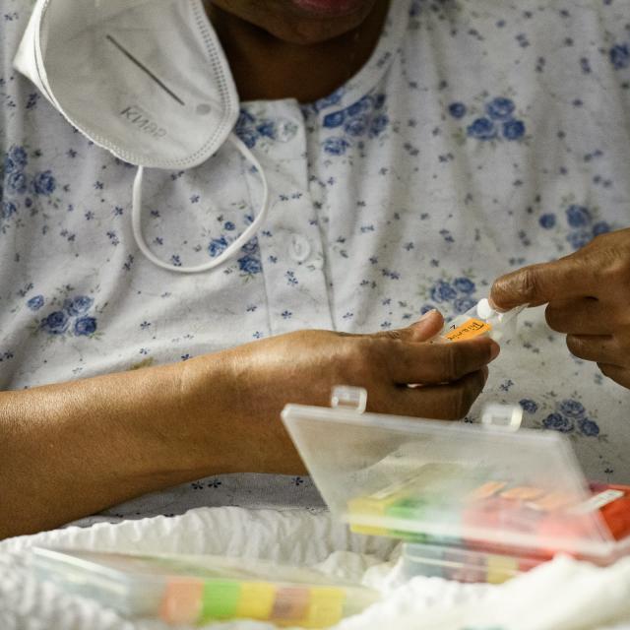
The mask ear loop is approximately 2.8 in in width.
